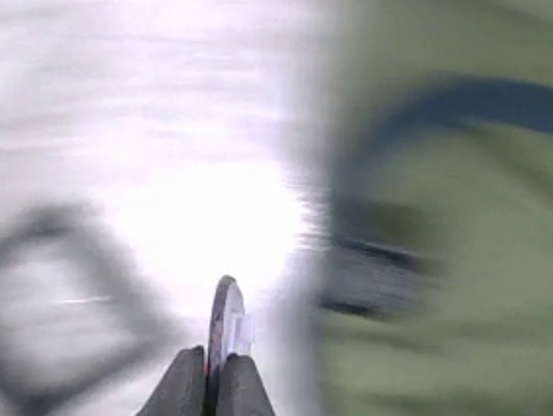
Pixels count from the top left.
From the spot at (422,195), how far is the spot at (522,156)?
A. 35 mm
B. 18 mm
A. 35 mm

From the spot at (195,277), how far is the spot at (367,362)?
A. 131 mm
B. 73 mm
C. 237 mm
B. 73 mm

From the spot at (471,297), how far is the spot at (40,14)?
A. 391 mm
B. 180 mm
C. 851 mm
B. 180 mm

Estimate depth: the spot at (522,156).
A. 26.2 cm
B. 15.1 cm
A. 26.2 cm

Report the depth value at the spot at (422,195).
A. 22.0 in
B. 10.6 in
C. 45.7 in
B. 10.6 in

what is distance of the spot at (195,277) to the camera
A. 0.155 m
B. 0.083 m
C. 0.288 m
C. 0.288 m

